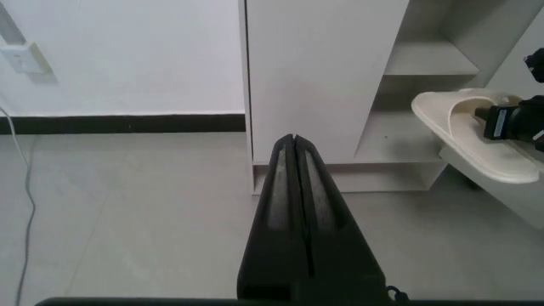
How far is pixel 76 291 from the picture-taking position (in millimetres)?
579

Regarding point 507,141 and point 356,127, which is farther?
point 356,127

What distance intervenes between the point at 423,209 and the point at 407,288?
0.224 meters

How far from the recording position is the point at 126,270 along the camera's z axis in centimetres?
61.4

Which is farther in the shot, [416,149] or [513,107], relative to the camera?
[416,149]

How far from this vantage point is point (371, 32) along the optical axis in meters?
0.415

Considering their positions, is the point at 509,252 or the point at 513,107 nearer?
the point at 513,107

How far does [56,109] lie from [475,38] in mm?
1062

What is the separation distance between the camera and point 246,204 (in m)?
0.719

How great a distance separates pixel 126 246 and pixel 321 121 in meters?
0.535

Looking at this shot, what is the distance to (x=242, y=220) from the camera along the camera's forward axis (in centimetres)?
69.7

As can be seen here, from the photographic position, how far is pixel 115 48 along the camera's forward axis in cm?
66.7

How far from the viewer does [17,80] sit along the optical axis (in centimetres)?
71.4

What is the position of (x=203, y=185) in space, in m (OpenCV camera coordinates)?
(-0.182, 0.080, 0.748)

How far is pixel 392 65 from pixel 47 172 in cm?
92.1

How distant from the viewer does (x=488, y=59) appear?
520mm

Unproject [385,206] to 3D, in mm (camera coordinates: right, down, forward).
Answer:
(308, 136, 734)
